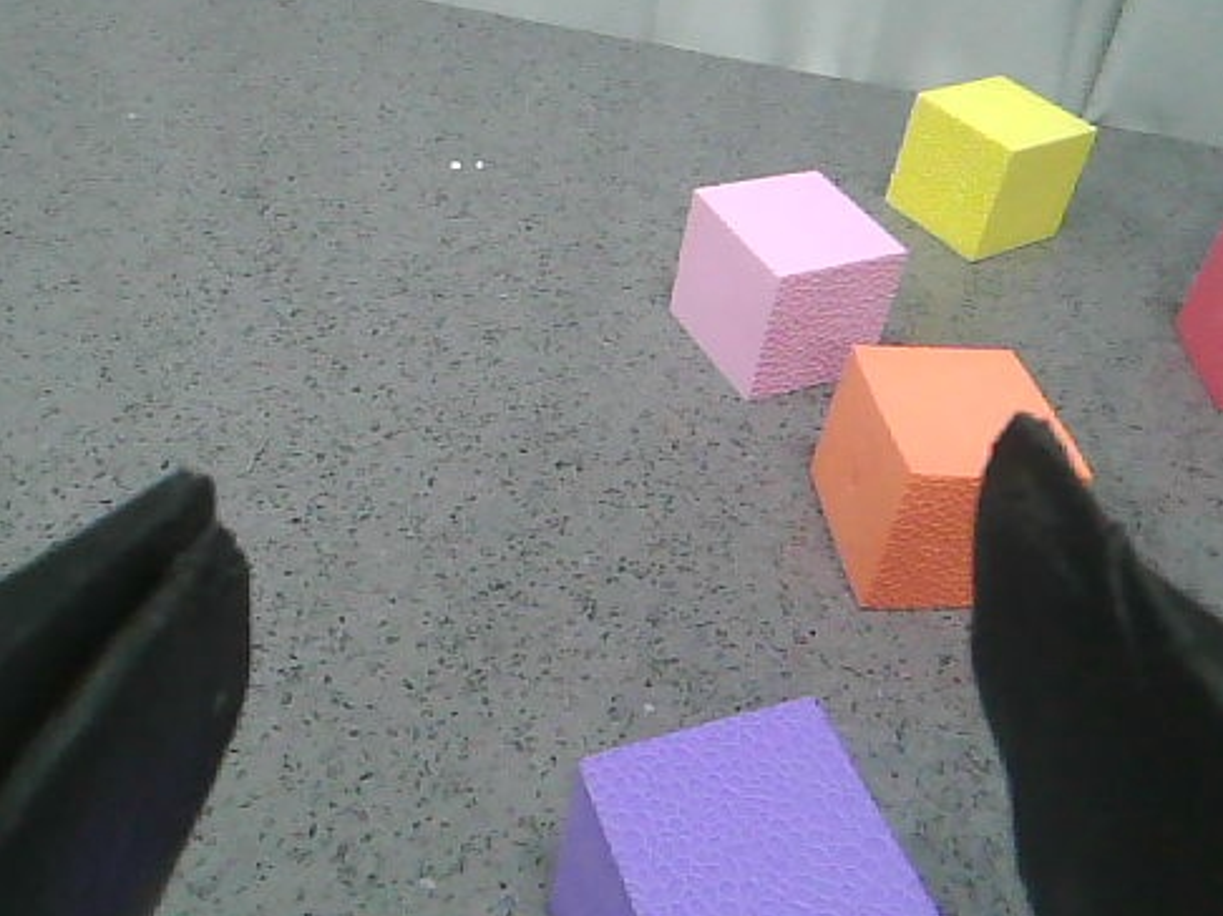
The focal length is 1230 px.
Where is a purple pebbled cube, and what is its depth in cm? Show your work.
Position in the image: (731, 839)
Endpoints: (567, 829), (889, 829)
Apparent span = 889 - 567 = 322 px
Real span ~ 6.9 cm
Depth = focal length * real span / apparent span = 1230 * 6.9 / 322 = 26.4 cm
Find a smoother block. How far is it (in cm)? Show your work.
Position in the image: (917, 418)
Endpoints: (952, 348), (952, 607)
Apparent span = 607 - 348 = 259 px
Real span ~ 8.3 cm
Depth = focal length * real span / apparent span = 1230 * 8.3 / 259 = 39.4 cm
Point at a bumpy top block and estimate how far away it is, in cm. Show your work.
Position in the image: (995, 154)
Endpoints: (907, 135), (1068, 201)
Apparent span = sqrt((1068 - 907)**2 + (201 - 135)**2) = 174 px
Real span ~ 8.2 cm
Depth = focal length * real span / apparent span = 1230 * 8.2 / 174 = 58.0 cm
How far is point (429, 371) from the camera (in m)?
0.45
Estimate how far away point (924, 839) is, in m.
0.33
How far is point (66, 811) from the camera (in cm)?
7.5
